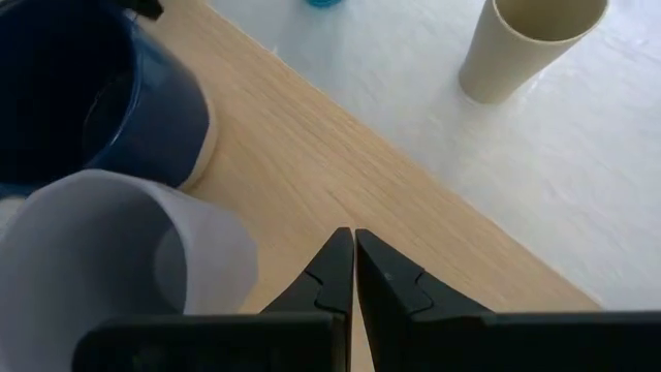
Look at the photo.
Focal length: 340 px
Which has the lower depth value, the spot at 634,216 or the spot at 263,78?
The spot at 263,78.
Depth of the spot at 368,156 from the viewer, in mm?
212 millimetres.
The spot at 62,202 or the spot at 153,31, which one's closer?
The spot at 62,202.
Which sits further from the lens, the spot at 253,236 or the spot at 439,151?
The spot at 439,151.
